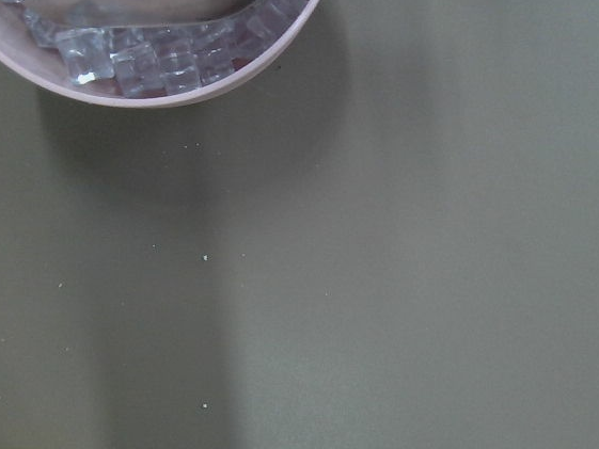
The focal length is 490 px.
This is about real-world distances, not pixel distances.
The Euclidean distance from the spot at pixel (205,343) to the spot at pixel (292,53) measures 200mm.
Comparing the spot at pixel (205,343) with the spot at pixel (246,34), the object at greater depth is the spot at pixel (205,343).
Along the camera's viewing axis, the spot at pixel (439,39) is 322mm out.
